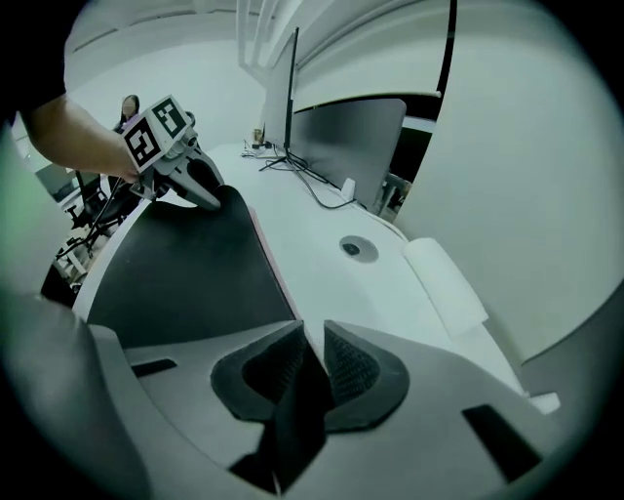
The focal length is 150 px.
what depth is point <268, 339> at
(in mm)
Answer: I'd estimate 75mm.
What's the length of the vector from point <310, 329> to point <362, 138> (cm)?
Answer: Just about 38.6cm.
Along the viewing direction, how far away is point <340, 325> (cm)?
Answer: Maybe 9.7cm.
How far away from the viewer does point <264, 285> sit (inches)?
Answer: Depth: 6.1in.
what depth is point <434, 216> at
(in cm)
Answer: Roughly 40.5cm from the viewpoint.
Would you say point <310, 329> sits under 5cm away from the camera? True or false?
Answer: False.
